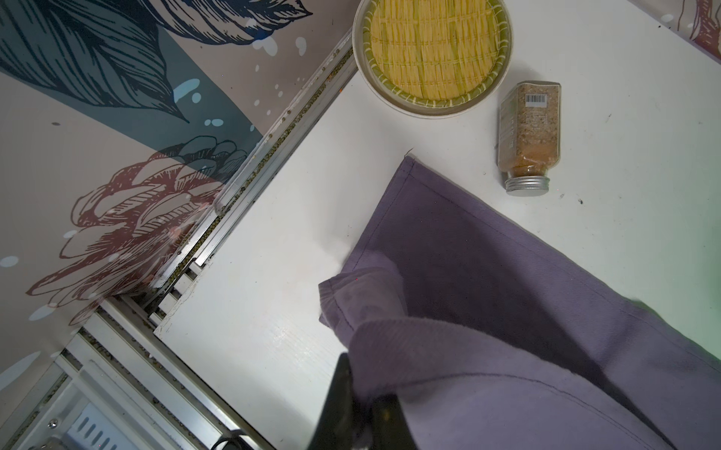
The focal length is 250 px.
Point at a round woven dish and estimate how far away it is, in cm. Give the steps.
Position in the image: (433, 51)
Opposite edges: (355, 58), (510, 58)
Size in the image = 510 - 355 = 155 px
Physical size ~ 18.8 cm
Depth = focal length * physical size / size in the image = 250 * 18.8 / 155 = 30.3 cm
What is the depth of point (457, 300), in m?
0.30
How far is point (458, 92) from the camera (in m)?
0.31
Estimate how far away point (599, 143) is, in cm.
32.3
